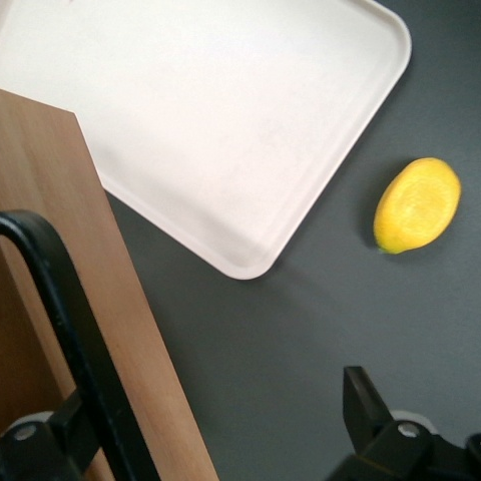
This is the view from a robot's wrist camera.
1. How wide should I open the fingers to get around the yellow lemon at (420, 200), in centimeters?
5.6 cm
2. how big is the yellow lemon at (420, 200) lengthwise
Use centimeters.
8.3 cm
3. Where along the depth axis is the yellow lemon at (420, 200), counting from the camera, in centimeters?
30.8 cm
